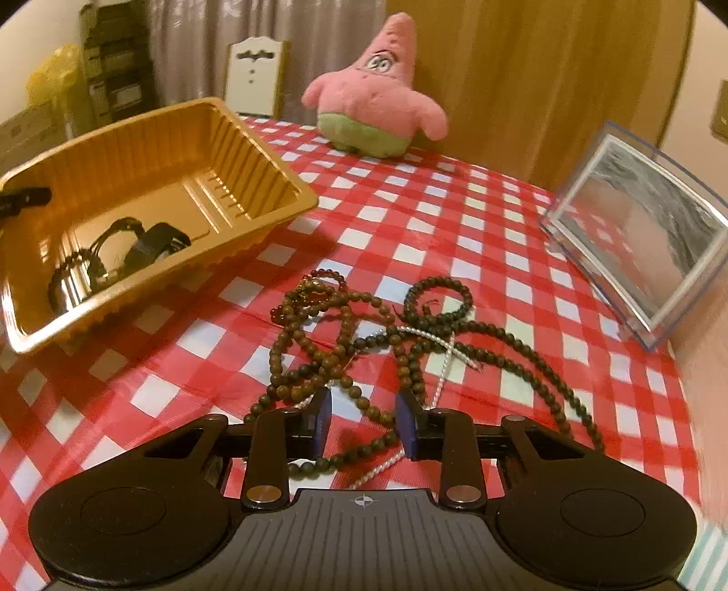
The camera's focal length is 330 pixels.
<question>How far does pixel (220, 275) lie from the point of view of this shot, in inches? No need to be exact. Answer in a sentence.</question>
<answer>The z-distance from the camera to pixel (220, 275) is 10 inches.</answer>
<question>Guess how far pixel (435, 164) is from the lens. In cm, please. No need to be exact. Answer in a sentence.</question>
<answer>The range from the camera to pixel (435, 164) is 49 centimetres.</answer>
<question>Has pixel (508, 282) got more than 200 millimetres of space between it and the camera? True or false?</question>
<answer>true</answer>
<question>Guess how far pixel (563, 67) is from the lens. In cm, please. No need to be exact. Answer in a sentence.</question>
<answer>Measured from the camera, pixel (563, 67) is 35 centimetres away.</answer>
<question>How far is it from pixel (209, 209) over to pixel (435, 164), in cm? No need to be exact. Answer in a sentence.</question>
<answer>The straight-line distance between pixel (209, 209) and pixel (435, 164) is 35 centimetres.</answer>
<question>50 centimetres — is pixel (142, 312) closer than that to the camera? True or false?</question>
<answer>true</answer>
